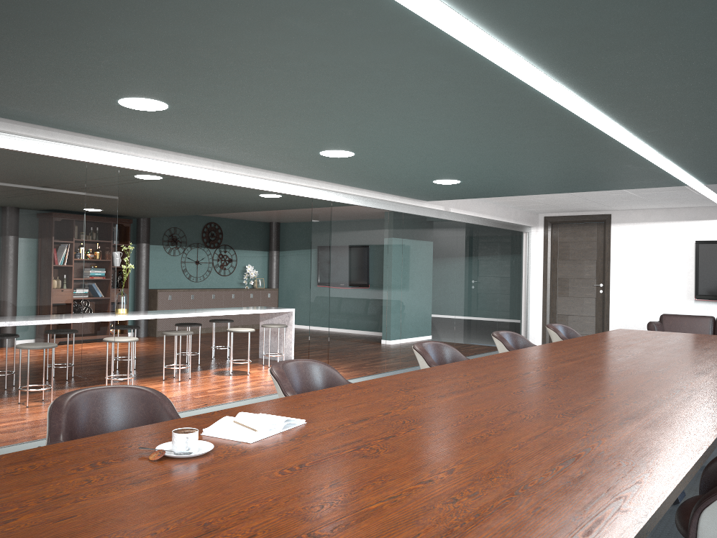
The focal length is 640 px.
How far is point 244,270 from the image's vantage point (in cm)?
1316

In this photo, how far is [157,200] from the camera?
7948 mm

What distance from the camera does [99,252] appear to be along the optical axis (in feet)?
14.2

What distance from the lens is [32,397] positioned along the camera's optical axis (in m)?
3.97

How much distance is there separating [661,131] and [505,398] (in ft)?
6.92

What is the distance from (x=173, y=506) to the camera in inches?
50.1

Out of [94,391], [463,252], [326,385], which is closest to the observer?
[94,391]

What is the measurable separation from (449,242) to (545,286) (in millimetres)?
2790

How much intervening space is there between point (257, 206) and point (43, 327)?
4.58 meters

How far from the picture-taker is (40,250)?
400cm

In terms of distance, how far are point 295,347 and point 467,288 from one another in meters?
3.02

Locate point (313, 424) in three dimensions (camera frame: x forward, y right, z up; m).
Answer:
(1.98, -0.14, -0.48)

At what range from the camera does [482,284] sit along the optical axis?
8863 mm

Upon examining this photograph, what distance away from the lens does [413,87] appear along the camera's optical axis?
9.54ft

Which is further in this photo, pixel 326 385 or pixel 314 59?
pixel 326 385

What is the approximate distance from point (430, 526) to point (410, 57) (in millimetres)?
1861

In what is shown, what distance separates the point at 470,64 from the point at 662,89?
0.96 metres

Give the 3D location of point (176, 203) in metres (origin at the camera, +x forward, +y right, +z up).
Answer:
(8.34, -2.38, 0.85)

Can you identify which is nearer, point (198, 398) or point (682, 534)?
point (682, 534)

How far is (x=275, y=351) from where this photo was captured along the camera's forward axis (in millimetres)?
8467

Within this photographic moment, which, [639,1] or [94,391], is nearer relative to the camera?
[639,1]

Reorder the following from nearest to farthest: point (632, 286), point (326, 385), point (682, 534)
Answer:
point (682, 534)
point (326, 385)
point (632, 286)

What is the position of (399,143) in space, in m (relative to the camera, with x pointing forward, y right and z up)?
(4.17, 0.27, 0.82)
